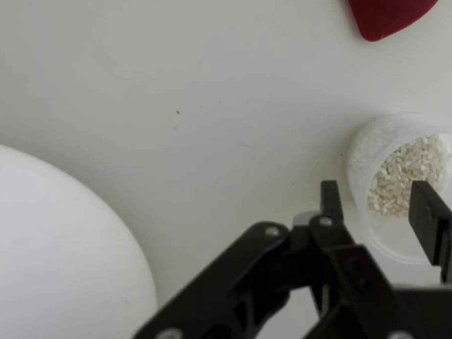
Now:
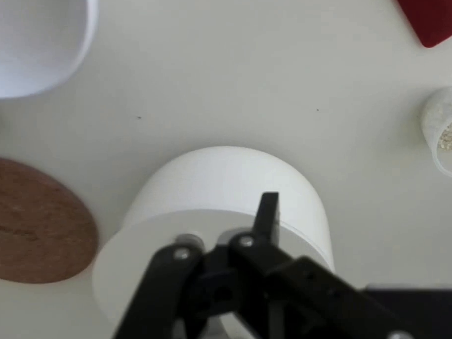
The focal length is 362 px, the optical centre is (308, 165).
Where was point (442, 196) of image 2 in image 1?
hidden
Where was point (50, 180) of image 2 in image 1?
out of view
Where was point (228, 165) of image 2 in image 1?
out of view
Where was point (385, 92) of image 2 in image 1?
[298, 101]
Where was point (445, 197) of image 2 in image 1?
hidden
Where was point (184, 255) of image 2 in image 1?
on the gripper
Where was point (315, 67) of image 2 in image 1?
[188, 32]
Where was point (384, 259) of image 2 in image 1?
out of view
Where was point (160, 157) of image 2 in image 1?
out of view
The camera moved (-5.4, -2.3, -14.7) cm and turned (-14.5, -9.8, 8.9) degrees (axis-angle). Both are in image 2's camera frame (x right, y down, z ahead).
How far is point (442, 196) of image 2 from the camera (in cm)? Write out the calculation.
In image 1: hidden, so can't triangulate
Estimated depth ~ 41.4 cm
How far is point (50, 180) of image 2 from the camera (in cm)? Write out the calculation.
In image 1: out of view, so can't triangulate
Estimated depth ~ 38.1 cm
